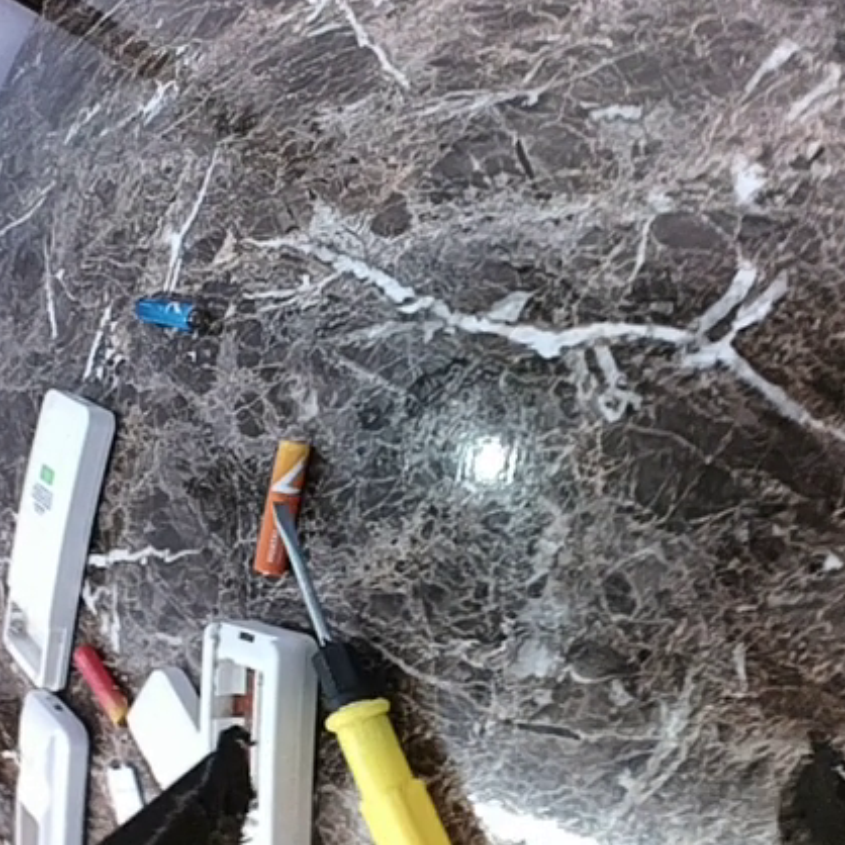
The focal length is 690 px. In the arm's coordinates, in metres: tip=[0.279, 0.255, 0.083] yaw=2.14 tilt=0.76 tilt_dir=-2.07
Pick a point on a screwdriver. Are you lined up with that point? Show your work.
Screwdriver: pixel (399, 811)
Going straight down, the gripper lands at: (639, 717)
Error right in the picture ≈ -0.061 m
Error up in the picture ≈ -0.029 m
Picture right, in the arm's axes = (cos(yaw), sin(yaw)) = (cos(2.14), sin(2.14)) = (-0.539, 0.842)
Picture up, in the arm's axes = (-sin(yaw), cos(yaw)) = (-0.842, -0.539)
Move = error right · picture right + error up · picture up = -0.061 · (-0.539, 0.842) + (-0.029) · (-0.842, -0.539) = (0.057, -0.036) m
New position = tip + move = (0.279, 0.255) + (0.057, -0.036) = (0.336, 0.219) m
Length of the move = √(0.057² + (-0.036)²) = 0.067 m
Lined up (within 0.02 m)? 0.067 ≥ 0.02, so no
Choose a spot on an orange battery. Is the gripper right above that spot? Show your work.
Orange battery: pixel (292, 457)
Going straight down, the gripper lands at: (639, 717)
Error right in the picture ≈ -0.106 m
Error up in the picture ≈ 0.072 m
Picture right, in the arm's axes = (cos(yaw), sin(yaw)) = (cos(2.14), sin(2.14)) = (-0.539, 0.842)
Picture up, in the arm's axes = (-sin(yaw), cos(yaw)) = (-0.842, -0.539)
Move = error right · picture right + error up · picture up = -0.106 · (-0.539, 0.842) + 0.072 · (-0.842, -0.539) = (-0.003, -0.128) m
New position = tip + move = (0.279, 0.255) + (-0.003, -0.128) = (0.276, 0.127) m
Length of the move = √((-0.003)² + (-0.128)²) = 0.128 m
Lined up (within 0.02 m)? 0.128 ≥ 0.02, so no
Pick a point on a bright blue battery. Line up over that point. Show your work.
Bright blue battery: pixel (178, 316)
Going straight down, the gripper lands at: (639, 717)
Error right in the picture ≈ -0.175 m
Error up in the picture ≈ 0.135 m
Picture right, in the arm's axes = (cos(yaw), sin(yaw)) = (cos(2.14), sin(2.14)) = (-0.539, 0.842)
Picture up, in the arm's axes = (-sin(yaw), cos(yaw)) = (-0.842, -0.539)
Move = error right · picture right + error up · picture up = -0.175 · (-0.539, 0.842) + 0.135 · (-0.842, -0.539) = (-0.019, -0.220) m
New position = tip + move = (0.279, 0.255) + (-0.019, -0.220) = (0.260, 0.035) m
Length of the move = √((-0.019)² + (-0.220)²) = 0.221 m
Already lined up (within 0.02 m)? 0.221 ≥ 0.02, so no
